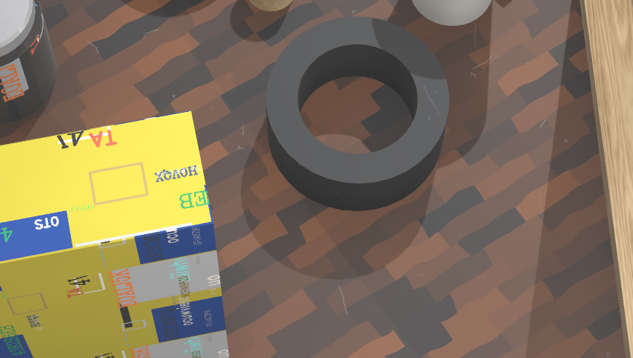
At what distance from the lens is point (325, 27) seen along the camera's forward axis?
3.917 ft

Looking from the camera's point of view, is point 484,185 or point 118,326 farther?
point 484,185

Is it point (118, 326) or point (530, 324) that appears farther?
point (530, 324)

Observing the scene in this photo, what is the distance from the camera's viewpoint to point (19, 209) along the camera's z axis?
2.949ft

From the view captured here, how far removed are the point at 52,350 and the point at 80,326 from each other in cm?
3.7

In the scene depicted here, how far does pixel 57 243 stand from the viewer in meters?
0.893

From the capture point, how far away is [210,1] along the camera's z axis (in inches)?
49.36

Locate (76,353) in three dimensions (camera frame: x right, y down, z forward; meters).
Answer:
(-0.134, 0.098, 1.043)

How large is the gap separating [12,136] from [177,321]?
0.250m

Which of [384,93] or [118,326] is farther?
[384,93]

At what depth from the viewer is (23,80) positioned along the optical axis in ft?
3.836

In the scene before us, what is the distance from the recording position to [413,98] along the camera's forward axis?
1.197 m

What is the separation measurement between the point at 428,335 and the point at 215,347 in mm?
154

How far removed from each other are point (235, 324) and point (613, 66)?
301 mm

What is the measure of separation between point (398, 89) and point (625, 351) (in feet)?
0.739

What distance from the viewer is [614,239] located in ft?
3.867

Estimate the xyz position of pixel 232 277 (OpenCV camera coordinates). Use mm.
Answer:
(-53, 62, 1181)

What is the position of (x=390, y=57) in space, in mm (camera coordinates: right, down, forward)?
(48, -78, 1192)

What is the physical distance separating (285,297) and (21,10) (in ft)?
0.798

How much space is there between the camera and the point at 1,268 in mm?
896

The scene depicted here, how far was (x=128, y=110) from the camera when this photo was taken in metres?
1.223
